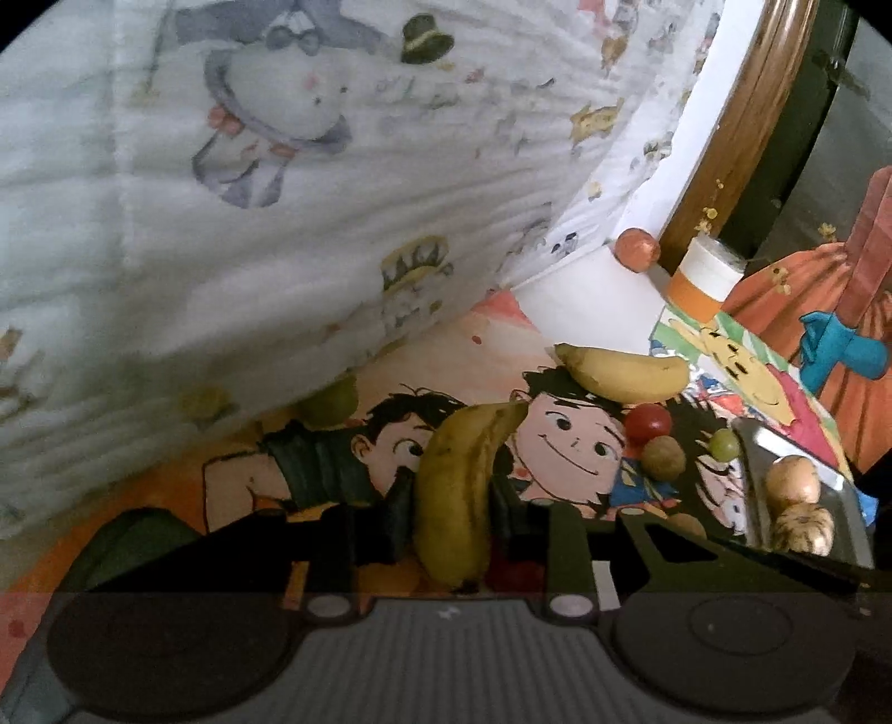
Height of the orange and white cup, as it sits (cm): 10
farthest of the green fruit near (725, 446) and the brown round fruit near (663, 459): green fruit
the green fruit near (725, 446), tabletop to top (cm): 2
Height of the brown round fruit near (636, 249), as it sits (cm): 5
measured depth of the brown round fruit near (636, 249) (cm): 49
